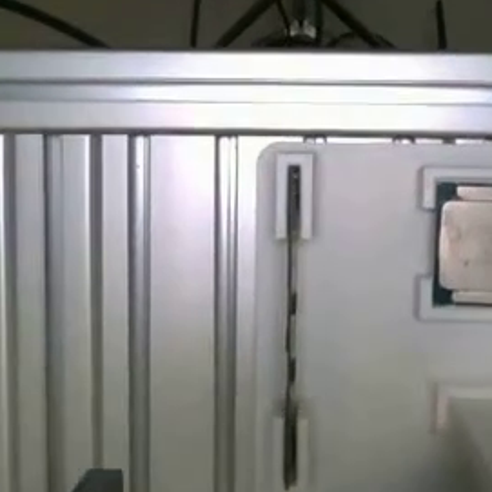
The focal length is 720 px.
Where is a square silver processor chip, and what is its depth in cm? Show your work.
Position in the image: (489, 227)
Endpoints: (490, 187), (490, 304)
Size in pixels = 304 − 187 = 117 px
Actual size ≈ 4.9 cm
Depth = focal length × actual size ÷ size in pixels = 720 × 4.9 ÷ 117 = 30.2 cm
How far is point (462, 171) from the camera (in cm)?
30.3
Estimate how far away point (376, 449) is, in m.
0.32
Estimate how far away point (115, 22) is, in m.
1.17
